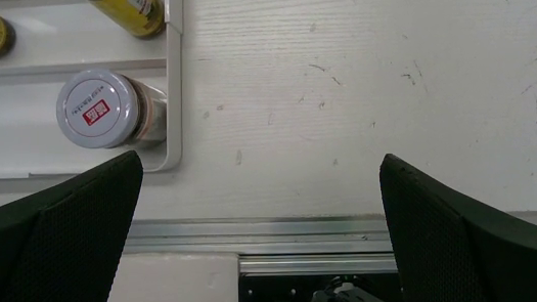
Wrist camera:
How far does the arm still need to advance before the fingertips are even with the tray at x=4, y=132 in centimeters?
16.1 cm

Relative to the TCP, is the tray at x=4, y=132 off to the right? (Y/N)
N

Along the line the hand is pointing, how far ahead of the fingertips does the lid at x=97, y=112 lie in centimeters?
11.0 cm

